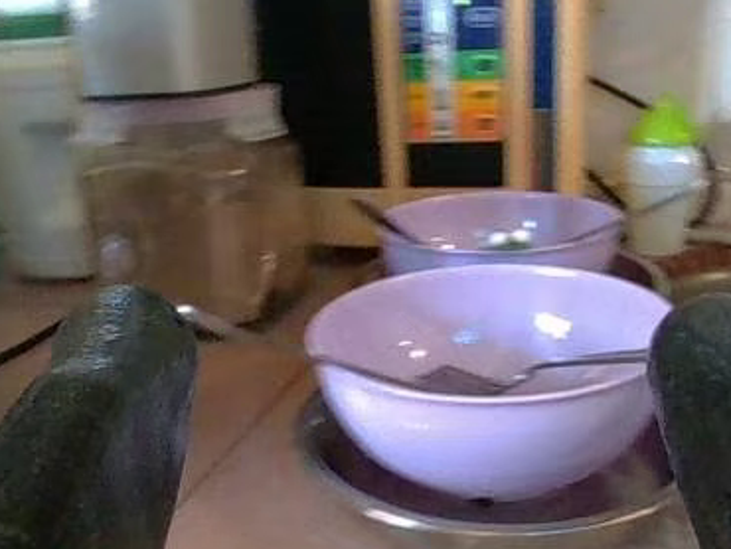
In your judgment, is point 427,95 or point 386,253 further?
point 427,95

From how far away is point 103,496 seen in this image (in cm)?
6.9

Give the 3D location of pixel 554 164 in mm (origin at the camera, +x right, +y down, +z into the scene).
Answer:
(127, -73, 537)

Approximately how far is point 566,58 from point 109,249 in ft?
1.030

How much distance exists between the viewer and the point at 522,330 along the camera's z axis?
1.211 feet

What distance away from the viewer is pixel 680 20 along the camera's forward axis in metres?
0.637

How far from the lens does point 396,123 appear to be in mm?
555

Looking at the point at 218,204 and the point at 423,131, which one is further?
the point at 423,131

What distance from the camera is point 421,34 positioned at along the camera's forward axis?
21.02 inches

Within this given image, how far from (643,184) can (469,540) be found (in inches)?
15.20

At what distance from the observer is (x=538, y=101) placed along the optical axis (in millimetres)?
526

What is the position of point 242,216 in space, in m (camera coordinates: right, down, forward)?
(-0.074, -0.034, 0.475)

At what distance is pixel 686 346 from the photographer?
0.097m

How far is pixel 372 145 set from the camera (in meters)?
0.566

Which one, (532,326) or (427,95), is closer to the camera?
(532,326)

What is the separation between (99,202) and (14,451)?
0.442 metres

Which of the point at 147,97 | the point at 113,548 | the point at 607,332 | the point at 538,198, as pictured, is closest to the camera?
the point at 113,548

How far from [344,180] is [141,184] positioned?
16.0cm

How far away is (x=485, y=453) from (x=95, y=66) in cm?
32.5

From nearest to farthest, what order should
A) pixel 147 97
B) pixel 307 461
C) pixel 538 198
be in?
pixel 307 461
pixel 147 97
pixel 538 198

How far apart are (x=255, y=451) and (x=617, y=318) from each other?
17.4 cm

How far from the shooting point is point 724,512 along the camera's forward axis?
82 millimetres

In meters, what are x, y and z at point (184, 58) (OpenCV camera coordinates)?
(-0.101, -0.120, 0.447)
